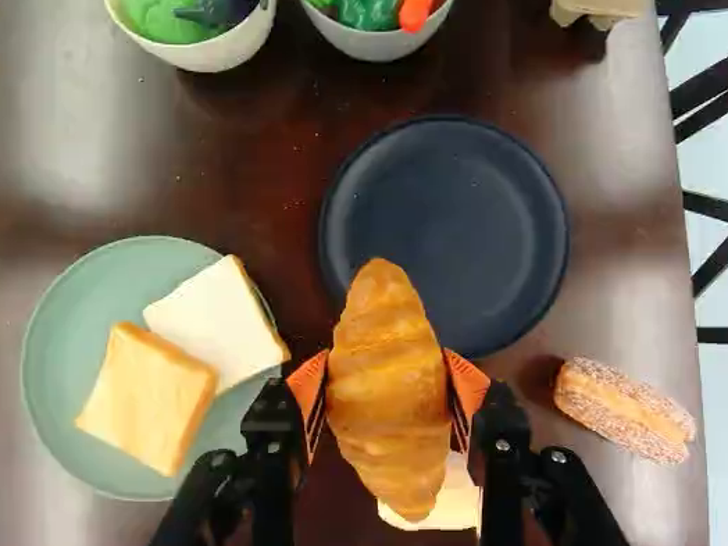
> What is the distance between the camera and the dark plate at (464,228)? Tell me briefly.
It's roughly 35.3 cm from the lens.
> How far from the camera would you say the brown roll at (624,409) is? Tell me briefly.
It's 26.4 cm away.
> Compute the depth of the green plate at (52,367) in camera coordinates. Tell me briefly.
Close to 34.4 cm.
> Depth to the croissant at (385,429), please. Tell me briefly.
The croissant at (385,429) sits about 14.6 cm away.
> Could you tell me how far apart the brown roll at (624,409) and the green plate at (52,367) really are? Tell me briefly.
About 55.5 cm.
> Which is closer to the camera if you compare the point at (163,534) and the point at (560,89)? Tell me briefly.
The point at (163,534) is the nearer one.
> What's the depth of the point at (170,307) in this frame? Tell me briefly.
I'd say 33.2 cm.
